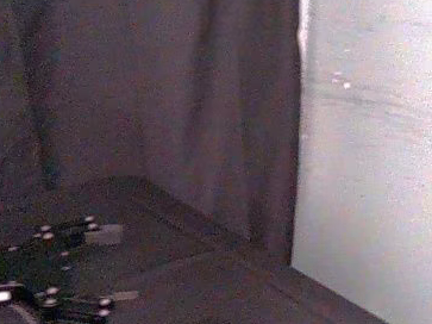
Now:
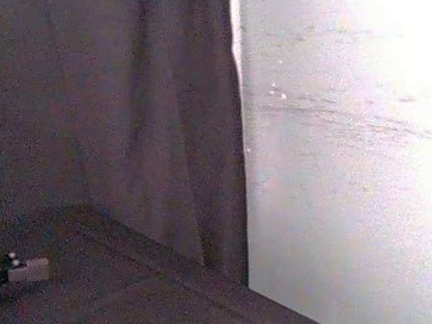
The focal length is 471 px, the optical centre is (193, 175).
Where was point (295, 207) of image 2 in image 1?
[347, 197]
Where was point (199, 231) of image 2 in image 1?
[247, 211]
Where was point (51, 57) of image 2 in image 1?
[121, 31]
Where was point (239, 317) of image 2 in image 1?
[292, 298]
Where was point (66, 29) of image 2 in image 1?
[137, 4]
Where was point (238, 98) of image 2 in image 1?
[300, 83]
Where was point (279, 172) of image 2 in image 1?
[334, 160]
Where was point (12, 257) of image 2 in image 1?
[89, 221]
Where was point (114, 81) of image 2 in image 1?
[179, 58]
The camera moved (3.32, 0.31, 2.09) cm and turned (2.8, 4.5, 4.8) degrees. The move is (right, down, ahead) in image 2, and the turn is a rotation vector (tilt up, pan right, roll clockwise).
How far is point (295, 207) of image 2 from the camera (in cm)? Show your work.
Same point in image 1: (347, 197)
Lens distortion: small
Corrected for the turn = (347, 197) rotated by (-2.8, -4.5, -4.8) degrees = (310, 208)
Disparity in x = 310 - 295 = 15 px
Pixels from centre = 310 - 193 = 117 px
Depth = (focal length * move right - pixels from centre * move ahead) / disparity = (471 * 3.32 - 117 * 2.09) / 15 = (1563.72 - 244.53) / 15 = 1319.19 / 15 = 87.9 cm
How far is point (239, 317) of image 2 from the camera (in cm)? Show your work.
Same point in image 1: (292, 298)
Lens distortion: small
Corrected for the turn = (292, 298) rotated by (-2.8, -4.5, -4.8) degrees = (266, 314)
Disparity in x = 266 - 239 = 27 px
Pixels from centre = 266 - 193 = 73 px
Depth = (focal length * move right - pixels from centre * move ahead) / disparity = (471 * 3.32 - 73 * 2.09) / 27 = (1563.72 - 152.57) / 27 = 1411.15 / 27 = 52.3 cm
